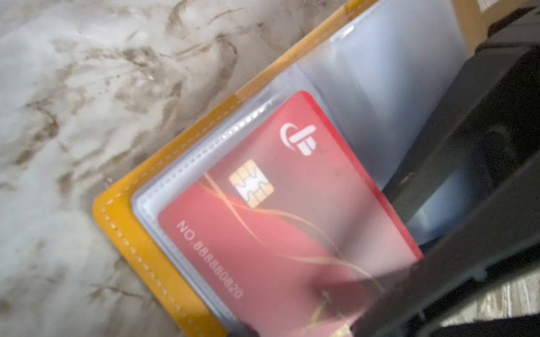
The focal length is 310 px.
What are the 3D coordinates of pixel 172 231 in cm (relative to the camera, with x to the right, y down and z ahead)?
(-2.7, 1.6, 8.3)

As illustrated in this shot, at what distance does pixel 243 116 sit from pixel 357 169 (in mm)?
34

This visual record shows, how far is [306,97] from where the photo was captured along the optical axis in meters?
0.087

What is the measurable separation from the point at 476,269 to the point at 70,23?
0.128 m

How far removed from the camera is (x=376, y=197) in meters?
0.092

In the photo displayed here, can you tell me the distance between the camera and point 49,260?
79 millimetres

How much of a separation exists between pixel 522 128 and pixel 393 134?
33 millimetres

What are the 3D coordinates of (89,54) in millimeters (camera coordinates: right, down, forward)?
(-60, -35, 99)

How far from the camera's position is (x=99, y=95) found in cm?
9.8

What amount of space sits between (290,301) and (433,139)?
0.060m

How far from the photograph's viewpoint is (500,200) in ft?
0.228

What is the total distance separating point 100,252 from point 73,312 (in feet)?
0.051

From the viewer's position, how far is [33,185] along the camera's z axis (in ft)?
0.269

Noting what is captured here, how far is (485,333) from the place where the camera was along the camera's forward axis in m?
0.079

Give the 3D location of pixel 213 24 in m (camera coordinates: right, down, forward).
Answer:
(-0.024, -0.055, 0.129)

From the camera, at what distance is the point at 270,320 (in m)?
0.088

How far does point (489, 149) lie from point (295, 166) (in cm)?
6.1

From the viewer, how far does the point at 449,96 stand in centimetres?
10.2
